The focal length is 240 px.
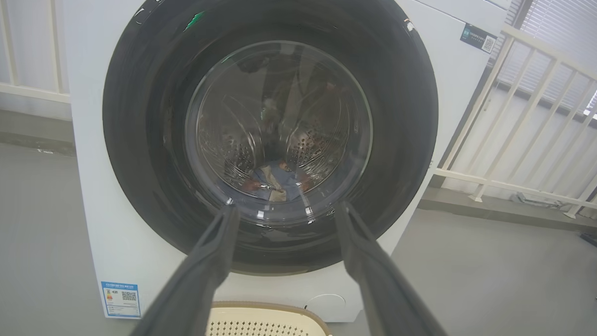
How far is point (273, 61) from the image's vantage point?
13.40 inches

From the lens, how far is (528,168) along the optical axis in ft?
4.509

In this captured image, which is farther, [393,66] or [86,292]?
[86,292]

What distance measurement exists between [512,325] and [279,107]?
0.995 m

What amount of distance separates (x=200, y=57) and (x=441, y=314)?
922 millimetres

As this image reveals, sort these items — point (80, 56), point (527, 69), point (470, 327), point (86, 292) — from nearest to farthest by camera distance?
point (80, 56) → point (86, 292) → point (470, 327) → point (527, 69)

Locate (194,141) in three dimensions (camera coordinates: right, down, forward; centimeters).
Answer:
(-16.3, -4.2, 37.0)

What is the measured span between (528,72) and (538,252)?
35.53 inches

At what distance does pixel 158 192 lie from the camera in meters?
0.348

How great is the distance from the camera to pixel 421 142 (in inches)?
14.56

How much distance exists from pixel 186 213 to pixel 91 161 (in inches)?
6.32

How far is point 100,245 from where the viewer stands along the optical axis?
40.5 centimetres

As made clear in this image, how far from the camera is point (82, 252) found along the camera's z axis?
24.74 inches

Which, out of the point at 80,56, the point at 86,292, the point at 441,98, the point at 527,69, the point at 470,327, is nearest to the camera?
the point at 80,56

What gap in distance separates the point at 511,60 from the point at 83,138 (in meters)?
1.582

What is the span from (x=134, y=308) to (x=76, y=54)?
1.612 feet

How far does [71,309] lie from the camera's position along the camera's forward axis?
1.614 ft

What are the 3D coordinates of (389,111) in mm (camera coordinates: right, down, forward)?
(136, -85, 358)

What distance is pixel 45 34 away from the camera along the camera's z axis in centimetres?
80.6

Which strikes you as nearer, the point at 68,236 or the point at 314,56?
the point at 314,56

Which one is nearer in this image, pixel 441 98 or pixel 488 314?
pixel 441 98

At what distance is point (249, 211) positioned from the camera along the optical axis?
0.434 m

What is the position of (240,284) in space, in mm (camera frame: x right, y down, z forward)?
(-120, 241, 491)
